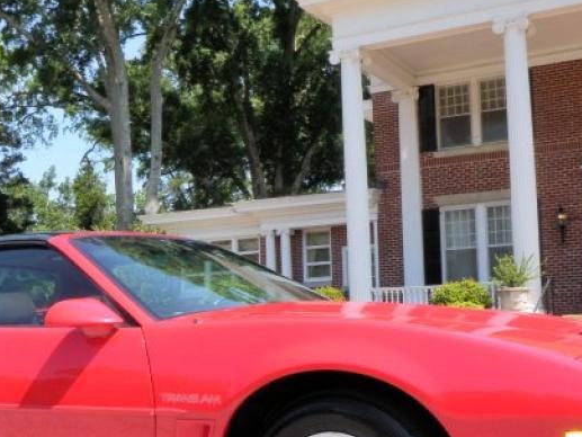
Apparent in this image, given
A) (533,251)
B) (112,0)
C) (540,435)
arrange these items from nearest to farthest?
(540,435) < (533,251) < (112,0)

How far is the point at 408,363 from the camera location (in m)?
3.17

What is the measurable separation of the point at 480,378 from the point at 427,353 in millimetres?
207

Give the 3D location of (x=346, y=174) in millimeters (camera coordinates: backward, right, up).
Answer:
(-19424, 1146, 915)

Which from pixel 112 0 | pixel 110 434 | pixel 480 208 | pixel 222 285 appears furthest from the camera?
pixel 112 0

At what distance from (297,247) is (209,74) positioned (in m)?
11.2

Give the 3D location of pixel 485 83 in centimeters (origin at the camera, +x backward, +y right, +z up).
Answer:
(-2132, 439, 301)

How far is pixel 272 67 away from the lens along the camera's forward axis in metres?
33.5

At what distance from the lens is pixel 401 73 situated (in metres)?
21.2

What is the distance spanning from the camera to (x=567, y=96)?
20237mm

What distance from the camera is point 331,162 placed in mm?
36648

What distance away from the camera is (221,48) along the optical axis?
32.2 metres

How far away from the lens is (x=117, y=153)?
2767 cm

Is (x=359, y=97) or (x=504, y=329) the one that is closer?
(x=504, y=329)

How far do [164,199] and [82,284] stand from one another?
137 feet

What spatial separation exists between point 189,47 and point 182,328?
29.4 meters

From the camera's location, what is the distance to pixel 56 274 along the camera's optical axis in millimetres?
4156

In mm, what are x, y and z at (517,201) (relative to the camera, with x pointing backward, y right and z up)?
(-17724, 4284, 313)

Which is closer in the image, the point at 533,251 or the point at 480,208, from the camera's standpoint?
the point at 533,251

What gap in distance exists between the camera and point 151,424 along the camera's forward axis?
138 inches

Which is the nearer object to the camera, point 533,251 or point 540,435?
point 540,435

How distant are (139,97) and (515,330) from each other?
32565 mm

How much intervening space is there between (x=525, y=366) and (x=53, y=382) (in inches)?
75.6
